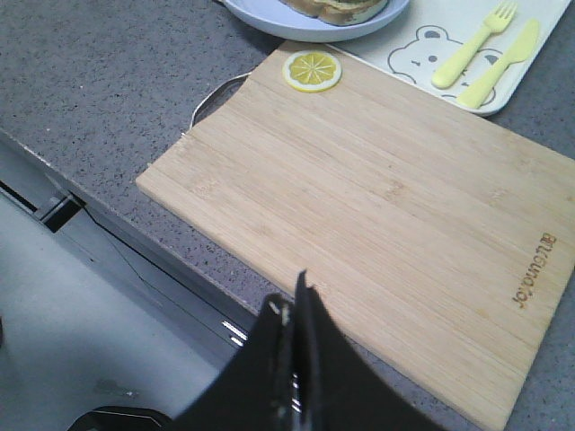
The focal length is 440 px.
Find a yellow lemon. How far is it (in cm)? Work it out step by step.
Location: (310, 71)
Opposite edges: (282, 71), (340, 71)
Size in the image = 340 − 282 = 58 px
Physical size ≈ 5.8 cm
Distance from the camera = focal length × physical size / size in the image = 440 × 5.8 / 58 = 44.0 cm
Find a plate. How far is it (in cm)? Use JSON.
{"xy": [276, 26], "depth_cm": 43.8}
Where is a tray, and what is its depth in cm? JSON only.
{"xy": [410, 47], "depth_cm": 48.2}
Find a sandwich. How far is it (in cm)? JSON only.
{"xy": [354, 15], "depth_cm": 46.4}
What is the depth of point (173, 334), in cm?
115.2
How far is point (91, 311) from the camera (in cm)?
119.1
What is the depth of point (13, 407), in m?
1.08
